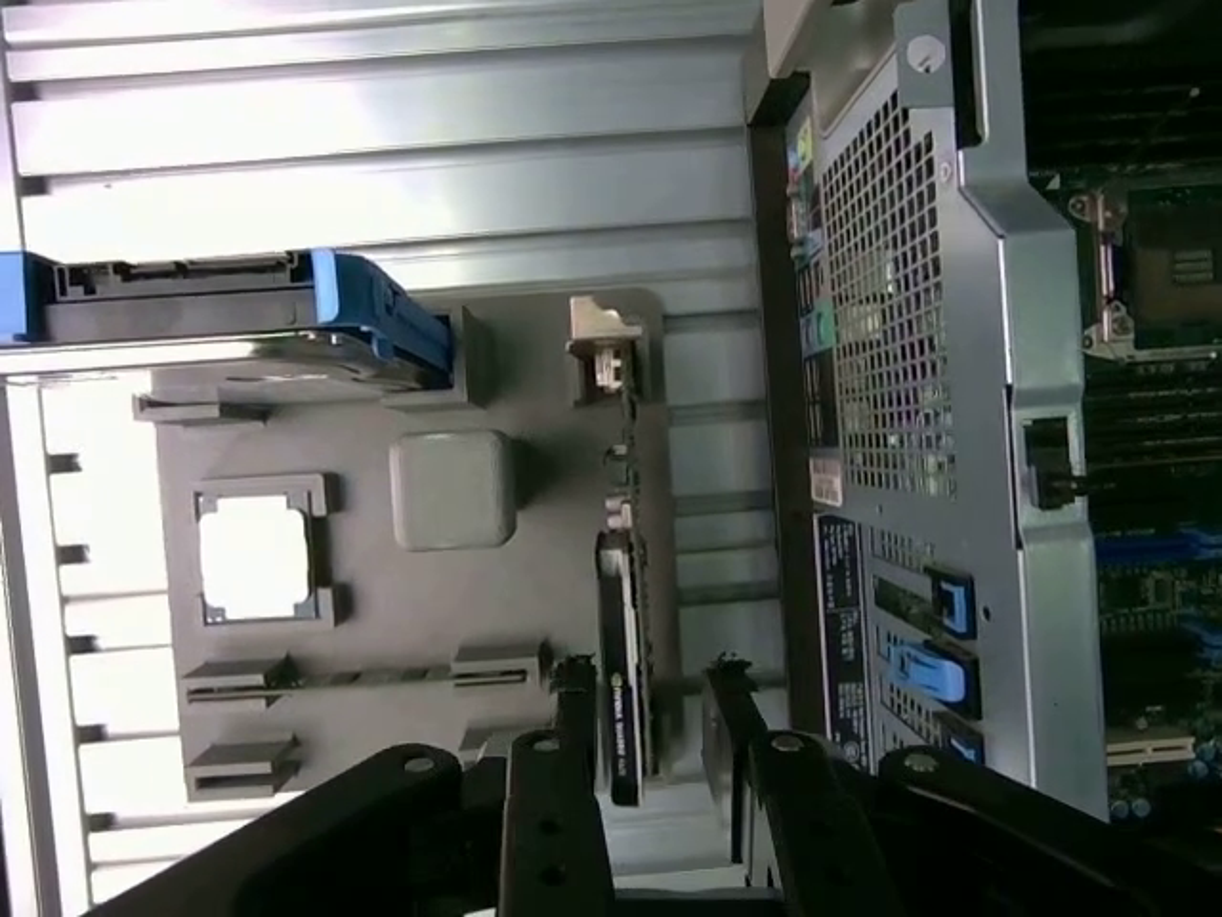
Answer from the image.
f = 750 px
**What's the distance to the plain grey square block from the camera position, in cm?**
18.0 cm

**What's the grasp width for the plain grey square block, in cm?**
2.9 cm

